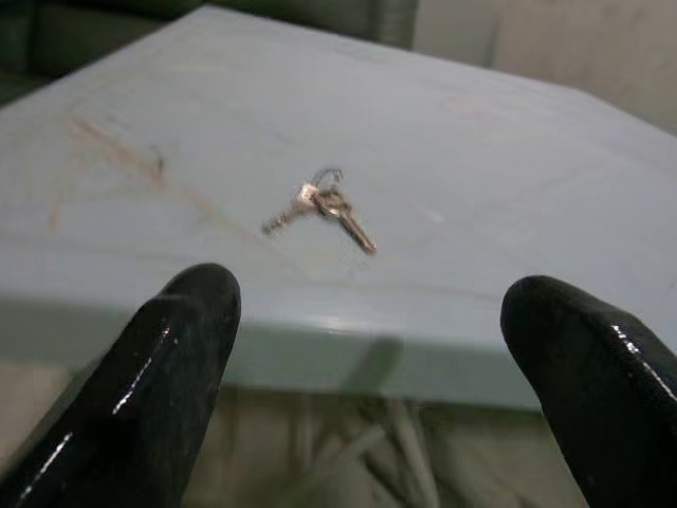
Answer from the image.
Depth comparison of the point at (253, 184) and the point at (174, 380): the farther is the point at (253, 184).
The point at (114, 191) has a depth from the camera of 218 mm.
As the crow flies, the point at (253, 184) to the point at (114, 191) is 73 mm.
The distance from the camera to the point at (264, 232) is 213 mm.
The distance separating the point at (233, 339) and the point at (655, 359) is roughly 80 mm.
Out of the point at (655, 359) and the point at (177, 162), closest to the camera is the point at (655, 359).
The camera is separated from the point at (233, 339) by 97 mm.
